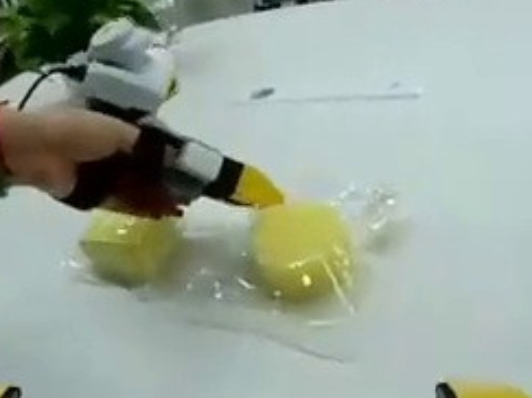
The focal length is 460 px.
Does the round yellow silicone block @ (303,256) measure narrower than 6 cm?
no

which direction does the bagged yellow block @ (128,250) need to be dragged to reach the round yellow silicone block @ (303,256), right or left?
right

